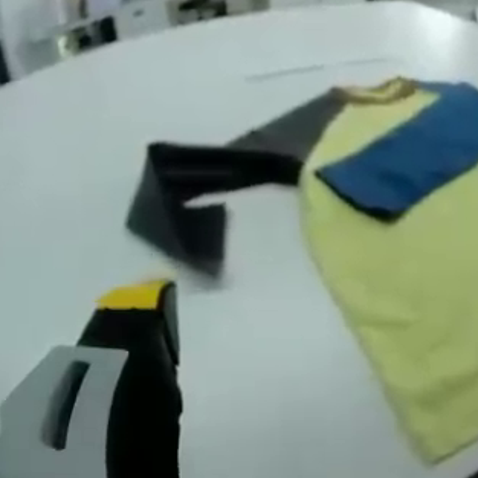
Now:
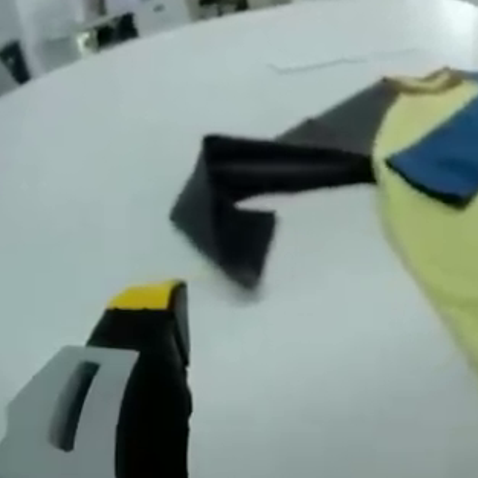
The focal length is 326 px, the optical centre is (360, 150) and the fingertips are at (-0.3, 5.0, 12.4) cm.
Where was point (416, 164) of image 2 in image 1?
[347, 176]
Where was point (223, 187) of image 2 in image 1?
[176, 188]
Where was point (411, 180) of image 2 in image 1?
[340, 194]
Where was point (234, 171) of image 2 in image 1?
[186, 175]
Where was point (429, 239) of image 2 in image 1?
[352, 255]
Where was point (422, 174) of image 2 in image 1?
[352, 188]
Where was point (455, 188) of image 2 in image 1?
[385, 202]
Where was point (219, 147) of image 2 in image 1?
[166, 154]
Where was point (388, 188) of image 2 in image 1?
[314, 202]
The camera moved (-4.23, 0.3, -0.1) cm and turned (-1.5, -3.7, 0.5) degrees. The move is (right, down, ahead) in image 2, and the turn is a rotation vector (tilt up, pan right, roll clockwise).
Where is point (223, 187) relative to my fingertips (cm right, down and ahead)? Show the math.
In image 1: (176, 188)
Lens distortion: too large to triangulate
Depth by eye: about 28.4 cm
Right of the camera: about -12.8 cm
Down from the camera: about 3.4 cm
Offset = (right, down, depth) - fingertips = (-12.8, 3.4, 28.4) - (-0.3, 5.0, 12.4) = (-12.5, -1.6, 16.0) cm
Between the fingers? no
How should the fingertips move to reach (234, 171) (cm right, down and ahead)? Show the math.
In image 1: (186, 175)
Lens distortion: too large to triangulate
Depth by eye: about 29.0 cm
Right of the camera: about -11.8 cm
Down from the camera: about 2.0 cm
Offset = (right, down, depth) - fingertips = (-11.8, 2.0, 29.0) - (-0.3, 5.0, 12.4) = (-11.5, -3.0, 16.6) cm
Between the fingers? no
